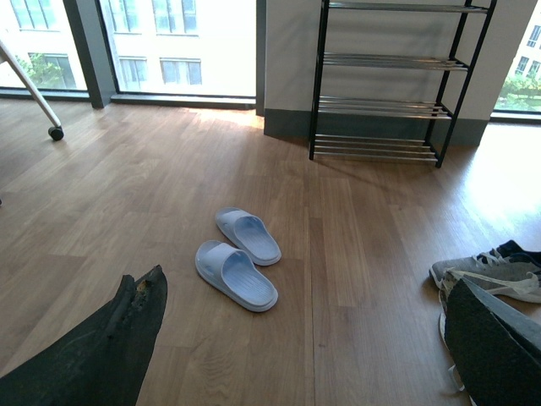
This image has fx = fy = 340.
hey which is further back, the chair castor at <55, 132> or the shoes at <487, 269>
chair castor
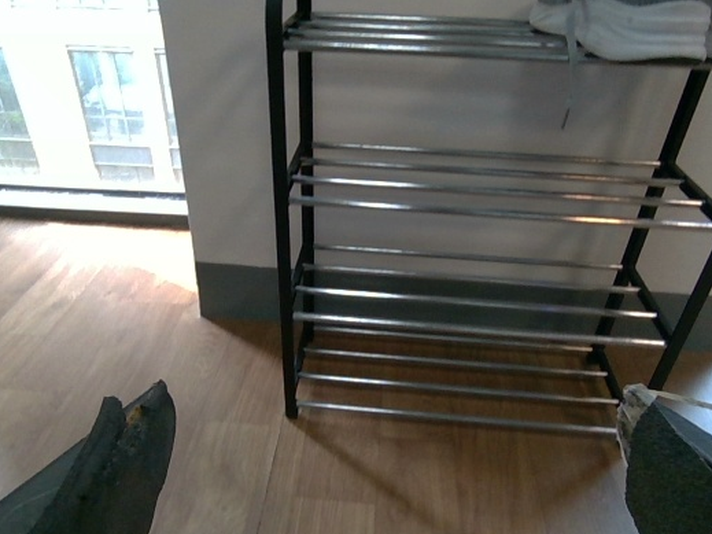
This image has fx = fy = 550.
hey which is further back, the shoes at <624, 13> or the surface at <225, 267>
surface at <225, 267>
